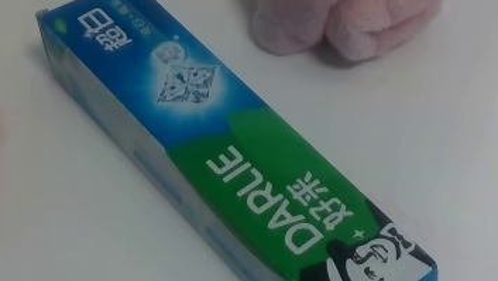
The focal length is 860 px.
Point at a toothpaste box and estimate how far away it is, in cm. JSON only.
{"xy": [328, 261], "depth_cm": 37.2}
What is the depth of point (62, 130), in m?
0.462
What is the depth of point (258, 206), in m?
0.387
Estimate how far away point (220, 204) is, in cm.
38.7
